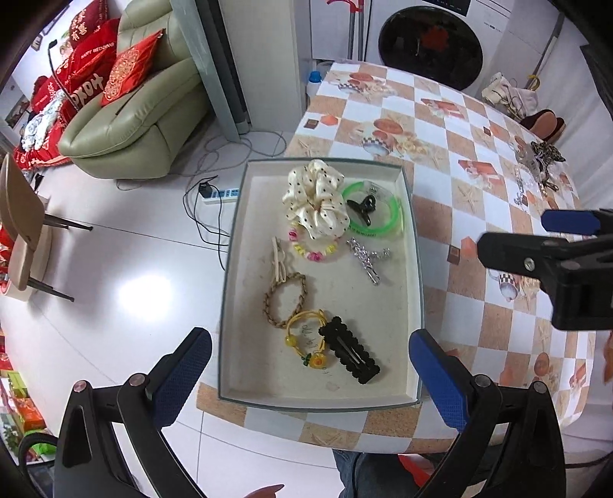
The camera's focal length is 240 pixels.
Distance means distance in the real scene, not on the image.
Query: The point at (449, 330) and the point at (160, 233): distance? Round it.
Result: approx. 45 in
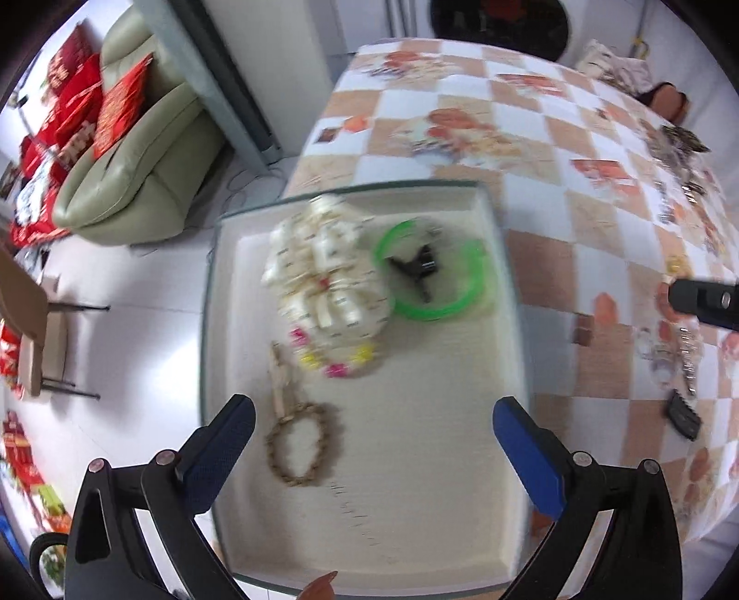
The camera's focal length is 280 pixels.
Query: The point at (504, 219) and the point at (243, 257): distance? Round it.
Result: approx. 9 in
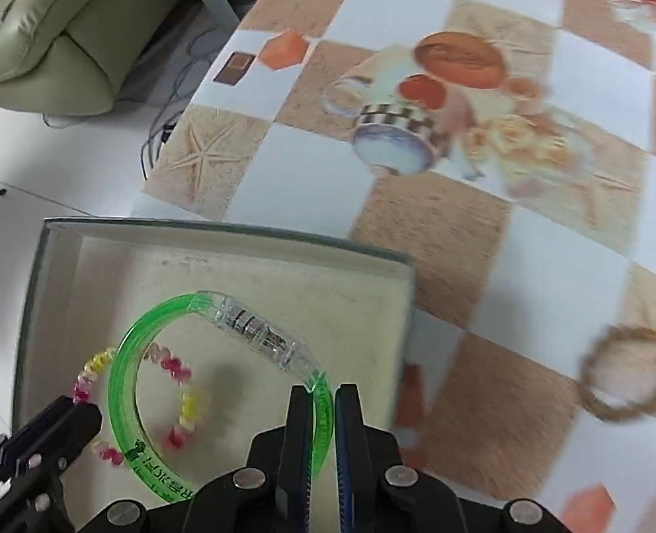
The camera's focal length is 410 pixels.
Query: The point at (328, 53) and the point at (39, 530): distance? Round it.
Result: approx. 11 in
